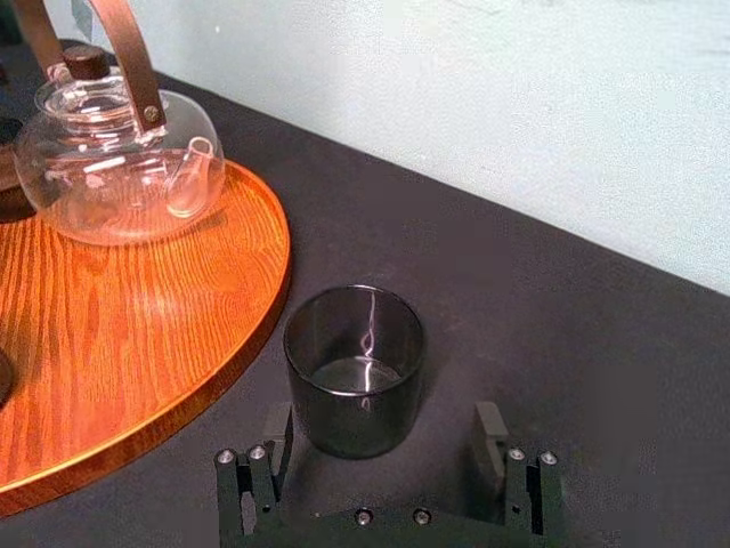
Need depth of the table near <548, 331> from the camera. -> 28.0 cm
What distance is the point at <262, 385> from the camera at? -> 24.9 cm
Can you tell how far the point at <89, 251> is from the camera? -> 32.7 cm
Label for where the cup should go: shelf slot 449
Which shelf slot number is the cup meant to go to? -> Slot 449
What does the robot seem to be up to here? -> It seems to be about to pick up the dark glass cup.
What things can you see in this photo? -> Glass teapot, tray, dark cup, gripper, table, wall
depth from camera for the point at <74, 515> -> 19.7 cm
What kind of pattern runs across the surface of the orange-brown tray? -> Wood grain lines
